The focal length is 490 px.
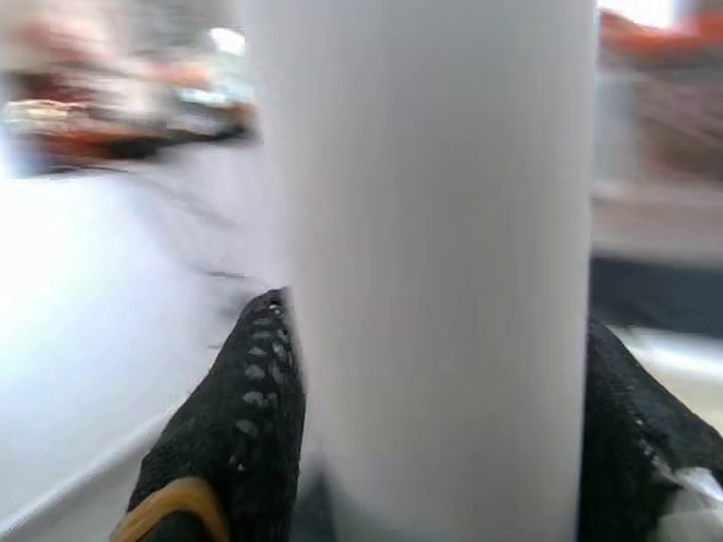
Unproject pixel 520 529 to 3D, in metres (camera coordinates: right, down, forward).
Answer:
(0.019, 0.031, 0.059)

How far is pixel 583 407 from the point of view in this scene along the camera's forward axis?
0.210ft

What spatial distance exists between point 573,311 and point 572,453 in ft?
0.06

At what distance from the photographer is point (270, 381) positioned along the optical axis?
66 millimetres

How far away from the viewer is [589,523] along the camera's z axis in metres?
0.06

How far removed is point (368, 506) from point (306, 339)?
0.02m

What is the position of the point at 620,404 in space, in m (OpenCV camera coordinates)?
(0.032, 0.016, 0.060)

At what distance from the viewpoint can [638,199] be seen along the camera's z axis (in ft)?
2.85

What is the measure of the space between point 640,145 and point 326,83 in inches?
38.72

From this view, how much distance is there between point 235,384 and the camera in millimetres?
64

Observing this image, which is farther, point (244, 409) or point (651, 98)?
point (651, 98)

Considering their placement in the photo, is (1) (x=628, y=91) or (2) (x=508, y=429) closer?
(2) (x=508, y=429)

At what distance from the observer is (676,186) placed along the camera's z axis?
856mm

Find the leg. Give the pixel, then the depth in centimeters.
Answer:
[435,228], 5.4 centimeters

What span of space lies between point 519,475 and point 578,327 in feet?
0.06

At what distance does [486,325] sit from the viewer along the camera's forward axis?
0.05 m

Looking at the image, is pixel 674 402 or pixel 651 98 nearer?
pixel 674 402

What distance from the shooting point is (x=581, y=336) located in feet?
0.20
